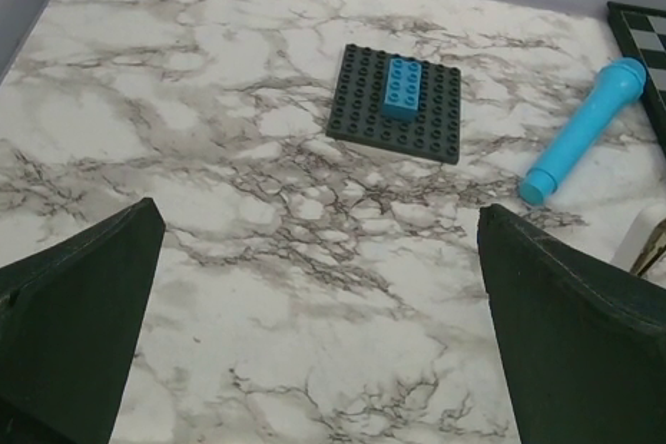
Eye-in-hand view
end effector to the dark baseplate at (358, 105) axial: 12 inches.
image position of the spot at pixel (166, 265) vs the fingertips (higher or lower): Lower.
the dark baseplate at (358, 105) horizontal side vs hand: Right.
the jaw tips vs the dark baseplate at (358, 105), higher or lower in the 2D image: Lower.
